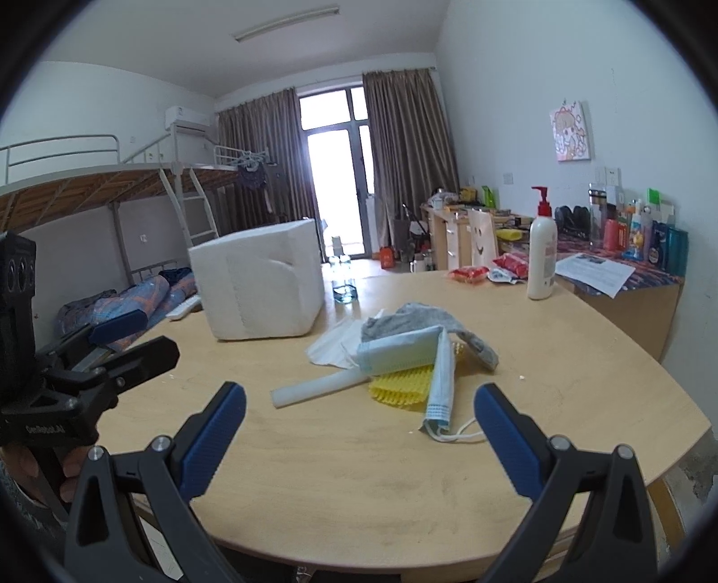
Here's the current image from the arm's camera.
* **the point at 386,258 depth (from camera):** 333.3 cm
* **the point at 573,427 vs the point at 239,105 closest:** the point at 573,427
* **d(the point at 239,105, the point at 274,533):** 467.2 cm
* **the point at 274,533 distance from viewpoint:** 13.6 cm
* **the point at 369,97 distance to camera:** 294.9 cm
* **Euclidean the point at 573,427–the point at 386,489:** 17.4 cm
